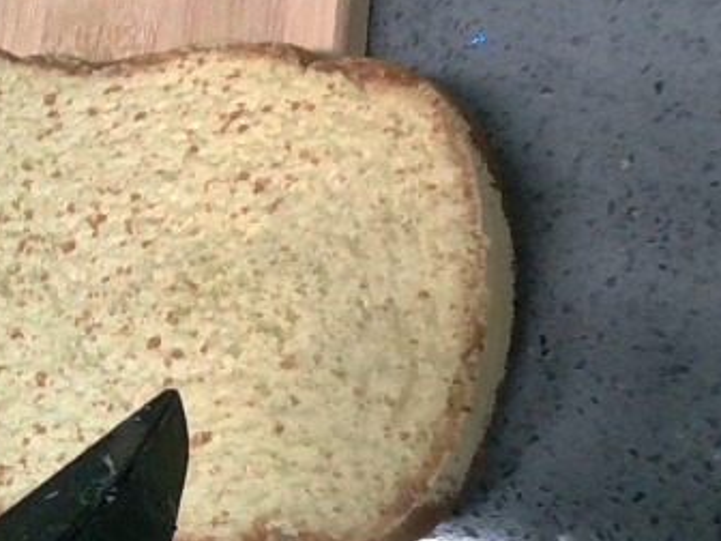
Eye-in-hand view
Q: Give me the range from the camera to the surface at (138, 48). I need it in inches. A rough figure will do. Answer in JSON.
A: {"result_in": 9}
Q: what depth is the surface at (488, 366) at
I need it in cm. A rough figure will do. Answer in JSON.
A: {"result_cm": 16}
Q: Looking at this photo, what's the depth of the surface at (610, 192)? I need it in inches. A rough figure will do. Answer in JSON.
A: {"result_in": 7}
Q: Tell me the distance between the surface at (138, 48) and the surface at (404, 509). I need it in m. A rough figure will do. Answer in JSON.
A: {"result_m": 0.14}
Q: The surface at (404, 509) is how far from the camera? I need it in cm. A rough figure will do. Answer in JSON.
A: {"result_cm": 16}
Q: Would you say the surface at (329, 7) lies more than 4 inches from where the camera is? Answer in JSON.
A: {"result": true}
